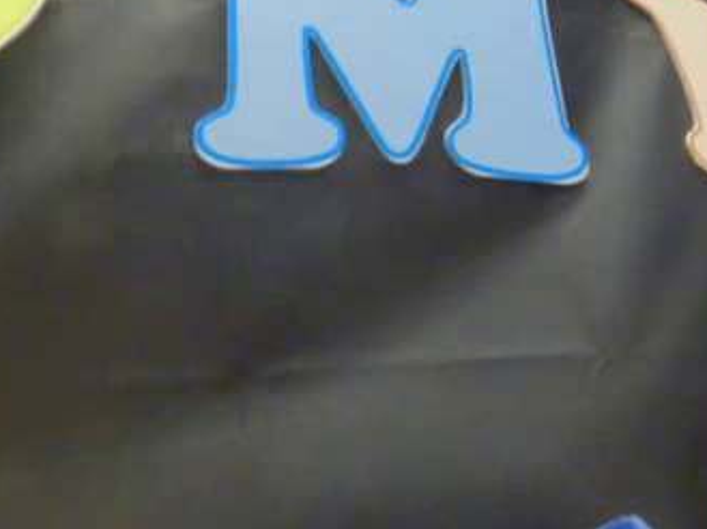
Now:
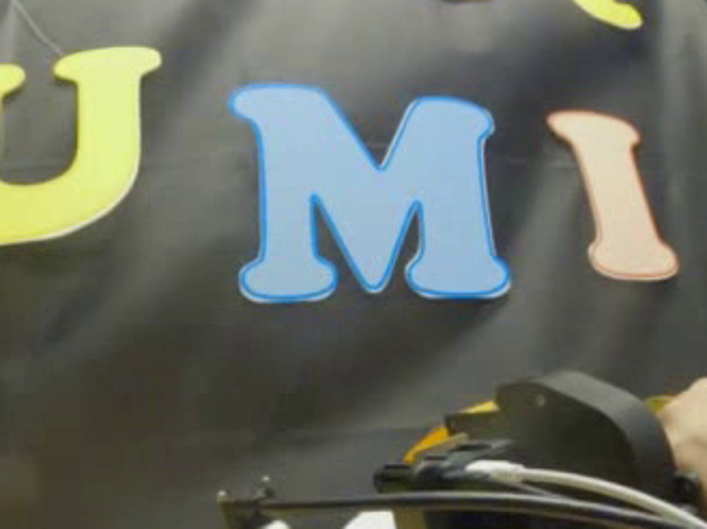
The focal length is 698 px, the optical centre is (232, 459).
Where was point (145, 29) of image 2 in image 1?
out of view
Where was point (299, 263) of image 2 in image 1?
[287, 116]
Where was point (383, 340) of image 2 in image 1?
[413, 235]
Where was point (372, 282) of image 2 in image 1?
[397, 148]
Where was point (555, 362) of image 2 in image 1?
[651, 283]
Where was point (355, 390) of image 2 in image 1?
[371, 306]
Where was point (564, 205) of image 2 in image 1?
[650, 81]
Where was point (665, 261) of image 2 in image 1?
out of view
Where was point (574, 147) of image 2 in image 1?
[655, 18]
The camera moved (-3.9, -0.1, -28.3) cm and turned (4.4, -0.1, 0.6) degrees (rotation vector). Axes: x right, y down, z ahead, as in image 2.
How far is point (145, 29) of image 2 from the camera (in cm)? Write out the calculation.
Match in image 1: out of view, so can't triangulate
Depth ≈ 75.2 cm
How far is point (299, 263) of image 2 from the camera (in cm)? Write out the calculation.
Match in image 1: (287, 116)
Lens distortion: too large to triangulate
Depth ≈ 77.5 cm
